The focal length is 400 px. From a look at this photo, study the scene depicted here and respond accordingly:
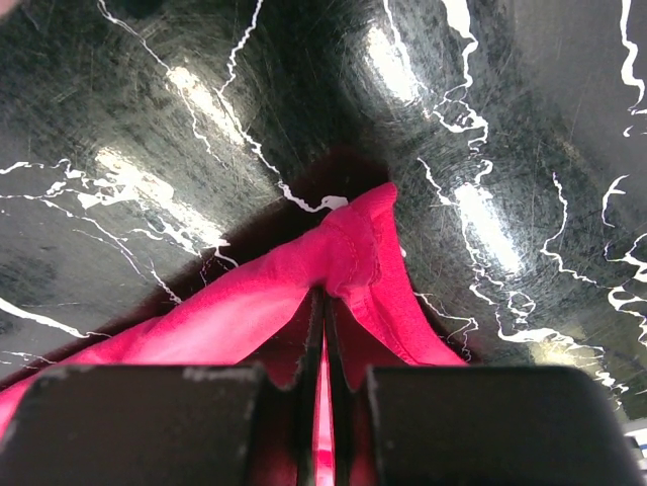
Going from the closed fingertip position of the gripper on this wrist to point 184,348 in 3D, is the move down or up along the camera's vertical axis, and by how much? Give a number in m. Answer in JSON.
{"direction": "down", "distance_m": 0.024}

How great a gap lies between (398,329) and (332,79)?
117 mm

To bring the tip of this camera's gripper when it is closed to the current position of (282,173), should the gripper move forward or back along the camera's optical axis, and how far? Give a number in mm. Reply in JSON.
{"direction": "back", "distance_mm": 22}

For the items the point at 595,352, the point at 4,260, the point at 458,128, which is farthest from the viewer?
the point at 595,352

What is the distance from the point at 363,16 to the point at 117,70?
64 mm

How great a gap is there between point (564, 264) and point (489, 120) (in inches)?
3.53

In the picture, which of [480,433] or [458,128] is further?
[458,128]

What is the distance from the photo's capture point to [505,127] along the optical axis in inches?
4.75

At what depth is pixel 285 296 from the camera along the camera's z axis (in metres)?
0.147

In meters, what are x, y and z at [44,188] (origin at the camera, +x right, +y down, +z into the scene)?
(-0.090, -0.019, 0.125)

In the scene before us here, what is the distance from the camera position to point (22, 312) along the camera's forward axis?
0.171 m

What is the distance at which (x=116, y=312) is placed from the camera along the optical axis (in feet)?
0.579

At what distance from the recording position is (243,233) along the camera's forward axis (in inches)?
5.74

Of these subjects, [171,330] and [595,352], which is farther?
[595,352]

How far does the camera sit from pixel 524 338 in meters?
0.220

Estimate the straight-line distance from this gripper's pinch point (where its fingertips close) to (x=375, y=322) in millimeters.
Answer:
39

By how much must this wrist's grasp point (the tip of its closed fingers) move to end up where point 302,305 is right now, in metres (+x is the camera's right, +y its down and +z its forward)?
(-0.006, -0.001, -0.021)

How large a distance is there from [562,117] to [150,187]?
131 millimetres

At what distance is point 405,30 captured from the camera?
9.8 cm

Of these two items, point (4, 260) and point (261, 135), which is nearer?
point (261, 135)

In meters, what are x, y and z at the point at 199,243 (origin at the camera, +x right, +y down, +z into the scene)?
(-0.048, -0.001, 0.148)

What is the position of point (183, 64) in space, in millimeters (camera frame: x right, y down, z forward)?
(-37, -47, 100)

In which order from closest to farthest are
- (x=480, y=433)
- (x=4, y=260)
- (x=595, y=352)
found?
(x=480, y=433) → (x=4, y=260) → (x=595, y=352)

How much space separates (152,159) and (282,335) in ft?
0.221

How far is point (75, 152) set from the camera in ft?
0.382

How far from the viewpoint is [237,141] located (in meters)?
0.118

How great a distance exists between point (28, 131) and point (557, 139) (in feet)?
0.520
